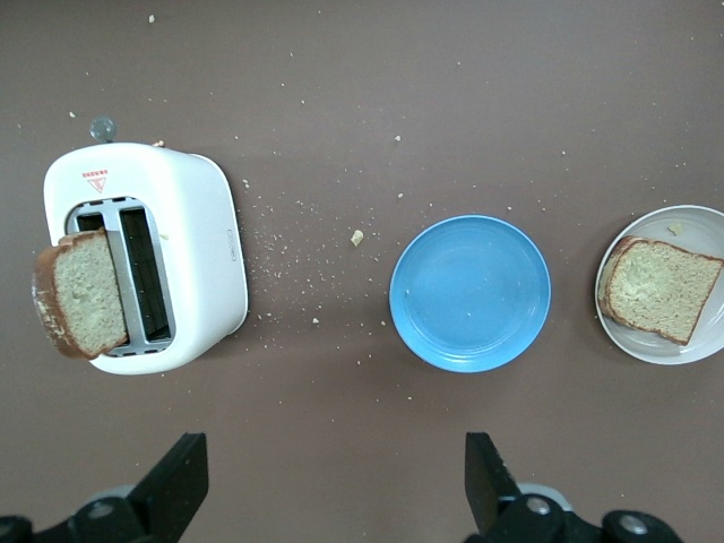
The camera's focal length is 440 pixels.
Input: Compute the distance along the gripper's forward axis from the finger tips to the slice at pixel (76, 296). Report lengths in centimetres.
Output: 19.9
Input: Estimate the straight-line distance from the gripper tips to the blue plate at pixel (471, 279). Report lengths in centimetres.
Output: 41.8
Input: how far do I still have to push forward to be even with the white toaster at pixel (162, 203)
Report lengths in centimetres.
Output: 24.3
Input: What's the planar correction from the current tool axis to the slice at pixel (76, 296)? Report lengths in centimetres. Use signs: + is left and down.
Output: 23.1, -2.8
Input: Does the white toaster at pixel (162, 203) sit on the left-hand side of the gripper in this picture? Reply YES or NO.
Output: YES
